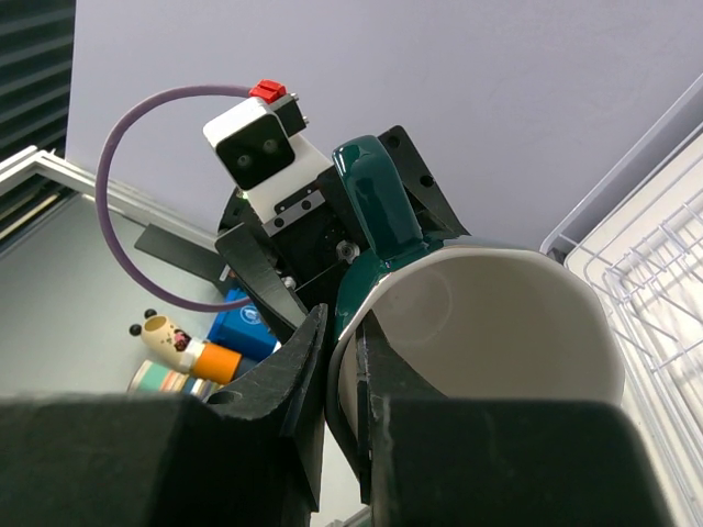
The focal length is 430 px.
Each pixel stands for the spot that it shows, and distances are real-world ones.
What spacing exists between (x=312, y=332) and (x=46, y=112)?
12.117ft

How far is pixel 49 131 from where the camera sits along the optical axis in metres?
3.056

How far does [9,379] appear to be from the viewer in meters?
2.620

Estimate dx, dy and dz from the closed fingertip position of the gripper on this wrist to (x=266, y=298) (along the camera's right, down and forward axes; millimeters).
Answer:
(-45, 1, 81)

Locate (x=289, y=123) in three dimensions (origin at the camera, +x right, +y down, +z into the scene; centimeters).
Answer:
(-4.2, -8.2, 25.7)

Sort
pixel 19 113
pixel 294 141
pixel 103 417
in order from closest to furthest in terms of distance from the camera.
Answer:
pixel 103 417, pixel 294 141, pixel 19 113

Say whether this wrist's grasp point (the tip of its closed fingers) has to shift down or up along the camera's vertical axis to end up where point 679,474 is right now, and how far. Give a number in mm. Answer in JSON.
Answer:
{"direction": "down", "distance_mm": 186}

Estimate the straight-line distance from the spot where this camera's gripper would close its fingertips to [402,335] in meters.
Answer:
0.050

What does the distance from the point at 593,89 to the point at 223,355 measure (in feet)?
8.809

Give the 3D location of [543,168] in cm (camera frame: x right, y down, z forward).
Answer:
(28.8, -14.6, 67.6)

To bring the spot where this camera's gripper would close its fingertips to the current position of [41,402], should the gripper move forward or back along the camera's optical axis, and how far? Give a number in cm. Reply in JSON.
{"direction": "back", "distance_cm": 11.6}

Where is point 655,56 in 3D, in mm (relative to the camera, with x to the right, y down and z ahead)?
(386, -268, 558)

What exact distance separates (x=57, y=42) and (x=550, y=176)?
10.680 feet

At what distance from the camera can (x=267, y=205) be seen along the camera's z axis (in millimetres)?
275

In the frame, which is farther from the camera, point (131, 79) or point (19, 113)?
point (19, 113)

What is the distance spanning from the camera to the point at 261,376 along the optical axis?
8.4 centimetres

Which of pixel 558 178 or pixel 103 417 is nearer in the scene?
pixel 103 417

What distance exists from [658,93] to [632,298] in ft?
0.929

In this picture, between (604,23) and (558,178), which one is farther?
(558,178)

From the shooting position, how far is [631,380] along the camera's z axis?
0.507 m

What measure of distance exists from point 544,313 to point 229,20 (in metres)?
0.648

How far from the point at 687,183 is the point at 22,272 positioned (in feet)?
12.212

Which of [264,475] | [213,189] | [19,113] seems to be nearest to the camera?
[264,475]

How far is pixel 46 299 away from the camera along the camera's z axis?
294.4 cm

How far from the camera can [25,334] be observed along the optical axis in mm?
2783

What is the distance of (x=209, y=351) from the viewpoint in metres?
2.800

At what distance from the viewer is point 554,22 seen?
55.4cm
